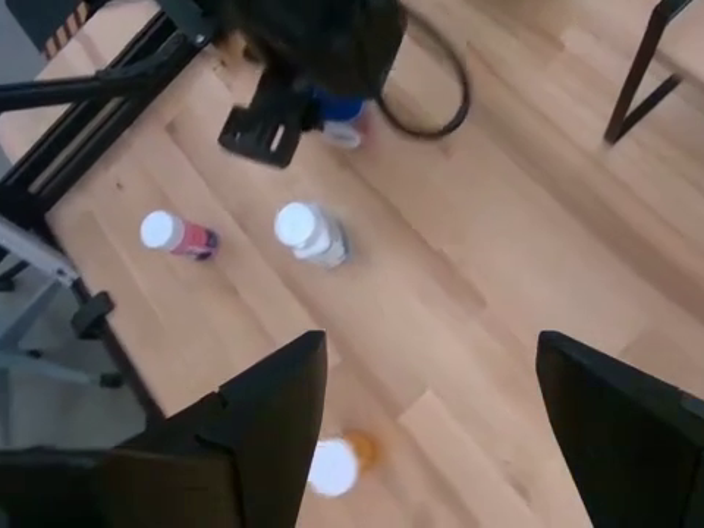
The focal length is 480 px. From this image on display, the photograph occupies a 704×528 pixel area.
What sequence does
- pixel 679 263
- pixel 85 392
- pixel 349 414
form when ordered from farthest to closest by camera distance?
1. pixel 85 392
2. pixel 349 414
3. pixel 679 263

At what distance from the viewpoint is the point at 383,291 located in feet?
1.549

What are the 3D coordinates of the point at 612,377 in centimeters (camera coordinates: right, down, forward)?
(4.4, 1.9, 7.6)

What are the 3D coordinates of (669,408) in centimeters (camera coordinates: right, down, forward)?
(4.6, 2.1, 6.4)

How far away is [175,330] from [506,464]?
37.4cm

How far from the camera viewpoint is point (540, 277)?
0.422m

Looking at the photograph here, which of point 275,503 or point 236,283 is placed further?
point 236,283

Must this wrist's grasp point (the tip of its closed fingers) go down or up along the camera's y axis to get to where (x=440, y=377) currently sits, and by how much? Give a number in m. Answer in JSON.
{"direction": "down", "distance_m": 0.086}

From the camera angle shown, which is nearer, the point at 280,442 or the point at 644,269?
the point at 280,442

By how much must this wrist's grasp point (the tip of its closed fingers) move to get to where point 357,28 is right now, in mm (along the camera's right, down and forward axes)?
(-17, -139, 136)

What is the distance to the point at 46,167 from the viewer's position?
0.651 meters

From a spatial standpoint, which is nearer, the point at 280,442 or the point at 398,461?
the point at 280,442

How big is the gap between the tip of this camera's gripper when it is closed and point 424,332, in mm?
349

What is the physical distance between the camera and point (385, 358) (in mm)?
459

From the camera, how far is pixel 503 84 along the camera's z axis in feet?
1.536

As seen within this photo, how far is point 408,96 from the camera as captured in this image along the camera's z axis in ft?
1.647

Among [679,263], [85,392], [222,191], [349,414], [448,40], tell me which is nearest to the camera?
[679,263]

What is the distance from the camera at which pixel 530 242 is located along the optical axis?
431mm

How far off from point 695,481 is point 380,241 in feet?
1.412

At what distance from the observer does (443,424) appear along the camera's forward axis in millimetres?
428

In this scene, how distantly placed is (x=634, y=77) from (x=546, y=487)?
33.2cm

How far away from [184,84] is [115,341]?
32.2 cm

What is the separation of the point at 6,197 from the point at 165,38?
0.273 meters

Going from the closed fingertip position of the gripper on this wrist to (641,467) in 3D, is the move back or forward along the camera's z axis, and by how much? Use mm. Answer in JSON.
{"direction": "back", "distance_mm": 42}

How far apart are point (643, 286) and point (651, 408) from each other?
388 millimetres

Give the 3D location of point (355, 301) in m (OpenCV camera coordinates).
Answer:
(0.005, 0.037, 0.480)

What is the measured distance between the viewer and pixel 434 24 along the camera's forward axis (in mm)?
507
